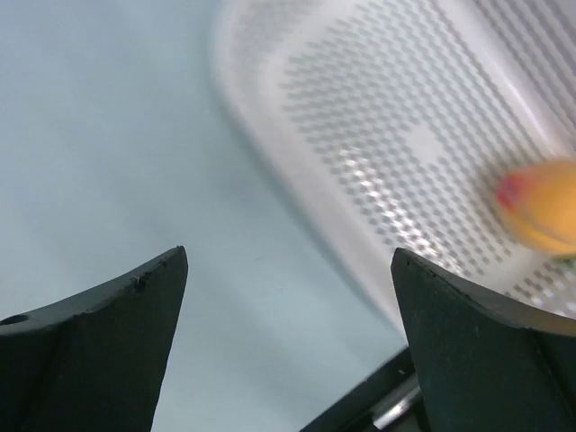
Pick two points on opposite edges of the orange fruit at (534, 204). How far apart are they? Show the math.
Real size ≈ 7.4 cm
Edges: (534, 164), (534, 249)
Apparent size = 249 - 164 = 85 px
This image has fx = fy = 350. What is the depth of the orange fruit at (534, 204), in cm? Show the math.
Depth = focal length × real size / apparent size = 350 × 7.4 / 85 = 30.5 cm
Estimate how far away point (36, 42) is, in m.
0.334
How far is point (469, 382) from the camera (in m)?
0.087
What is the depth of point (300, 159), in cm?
33.5
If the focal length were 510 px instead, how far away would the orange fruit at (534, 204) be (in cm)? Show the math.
Depth = focal length × real size / apparent size = 510 × 7.4 / 85 = 44.4 cm
